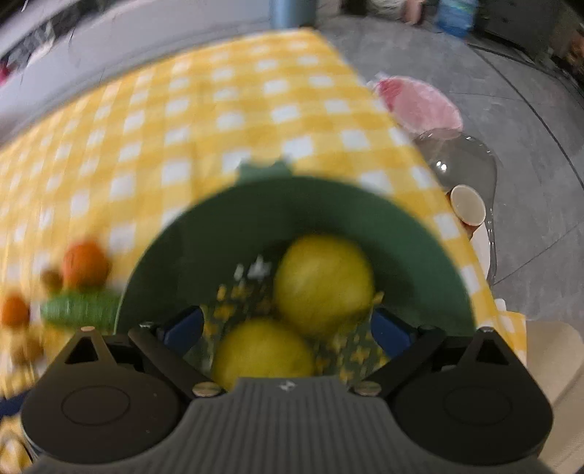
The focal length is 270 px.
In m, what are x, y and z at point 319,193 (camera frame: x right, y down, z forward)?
(0.018, -0.030, 0.158)

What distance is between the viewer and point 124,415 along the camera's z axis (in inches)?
1.60

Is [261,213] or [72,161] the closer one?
[261,213]

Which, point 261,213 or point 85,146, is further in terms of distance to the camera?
point 85,146

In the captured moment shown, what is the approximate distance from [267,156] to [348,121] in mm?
102

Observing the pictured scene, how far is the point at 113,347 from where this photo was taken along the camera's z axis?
69mm

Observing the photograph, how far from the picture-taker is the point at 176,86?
12.01 inches

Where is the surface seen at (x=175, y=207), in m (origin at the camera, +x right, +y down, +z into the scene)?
(-0.103, -0.034, 0.233)

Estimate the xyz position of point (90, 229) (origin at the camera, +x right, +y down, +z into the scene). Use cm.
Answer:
(-20.2, -1.6, 22.6)

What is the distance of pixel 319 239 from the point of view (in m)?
0.171

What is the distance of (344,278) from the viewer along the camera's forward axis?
15.0 cm

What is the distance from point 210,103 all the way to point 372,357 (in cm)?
31.5

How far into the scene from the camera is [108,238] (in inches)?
8.78

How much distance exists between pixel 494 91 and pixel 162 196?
1672 millimetres

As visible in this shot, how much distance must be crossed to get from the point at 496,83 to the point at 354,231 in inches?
69.50

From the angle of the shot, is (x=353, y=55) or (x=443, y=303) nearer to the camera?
(x=443, y=303)

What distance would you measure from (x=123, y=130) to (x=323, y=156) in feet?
0.820

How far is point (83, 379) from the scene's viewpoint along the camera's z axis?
47 millimetres

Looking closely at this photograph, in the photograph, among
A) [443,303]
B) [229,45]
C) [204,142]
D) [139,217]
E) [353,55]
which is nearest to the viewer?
[443,303]

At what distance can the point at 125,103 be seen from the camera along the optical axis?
0.299 metres

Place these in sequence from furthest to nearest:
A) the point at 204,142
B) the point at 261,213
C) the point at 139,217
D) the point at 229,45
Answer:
the point at 229,45 > the point at 204,142 > the point at 139,217 > the point at 261,213

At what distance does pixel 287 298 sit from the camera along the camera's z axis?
0.518 ft

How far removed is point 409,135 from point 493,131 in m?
0.810
